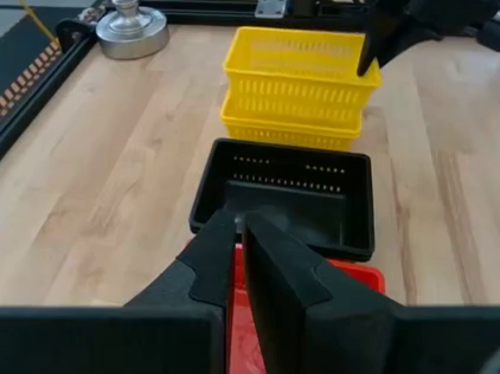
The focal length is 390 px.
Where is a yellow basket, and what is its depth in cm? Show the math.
Position in the image: (297, 84)
Edges: (227, 73), (380, 82)
Size in the image = √((380 − 227)² + (82 − 73)²) = 153 px
Real size ≈ 15.3 cm
Depth = focal length × real size / size in the image = 390 × 15.3 / 153 = 39.0 cm
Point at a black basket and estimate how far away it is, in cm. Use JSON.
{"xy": [300, 185], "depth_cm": 41.5}
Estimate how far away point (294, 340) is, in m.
0.064
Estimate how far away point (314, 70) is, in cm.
45.9
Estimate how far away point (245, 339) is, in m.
0.316
